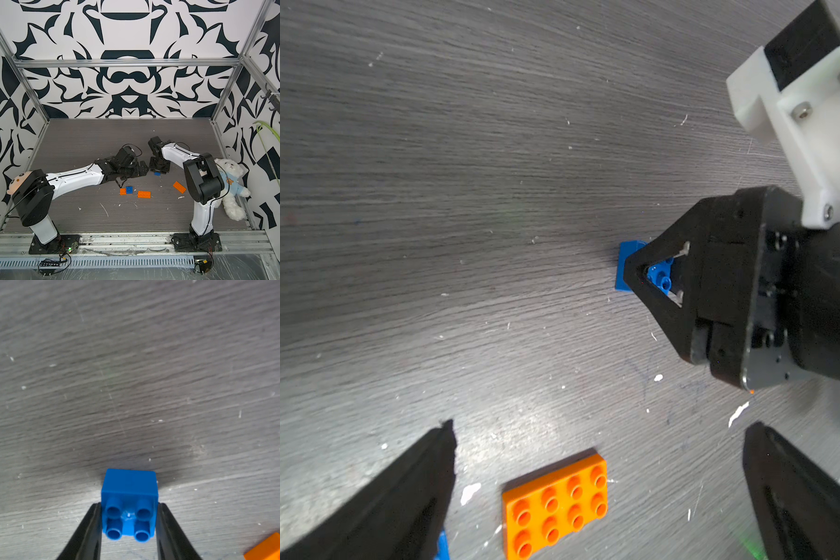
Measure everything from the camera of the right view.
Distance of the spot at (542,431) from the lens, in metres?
Depth: 0.189 m.

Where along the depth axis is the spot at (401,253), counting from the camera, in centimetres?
Estimated at 15.5 cm.

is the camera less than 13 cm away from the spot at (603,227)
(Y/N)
N

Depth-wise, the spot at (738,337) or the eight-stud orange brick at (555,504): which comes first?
The closer one is the spot at (738,337).

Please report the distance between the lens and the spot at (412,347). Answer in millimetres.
Maybe 158 mm.

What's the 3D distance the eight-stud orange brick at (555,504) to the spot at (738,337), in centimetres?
About 14.5 cm.

